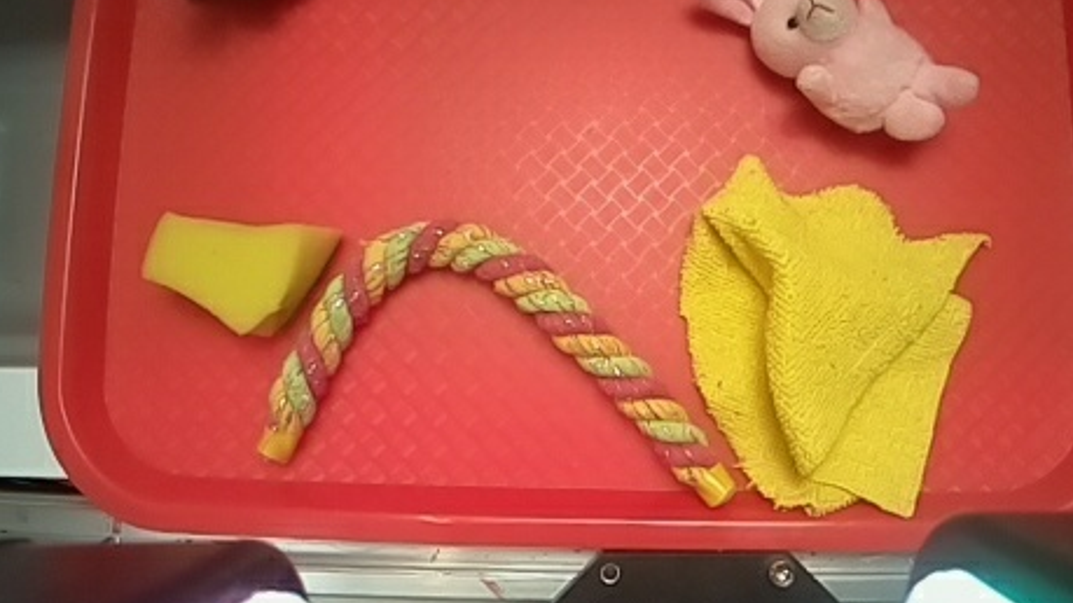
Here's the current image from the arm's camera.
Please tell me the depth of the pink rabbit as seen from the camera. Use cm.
28.6 centimetres
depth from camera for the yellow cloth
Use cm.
28.1 centimetres
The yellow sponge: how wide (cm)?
4.0 centimetres
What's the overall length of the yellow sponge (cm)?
6.4 centimetres
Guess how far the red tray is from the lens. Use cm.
29.0 centimetres
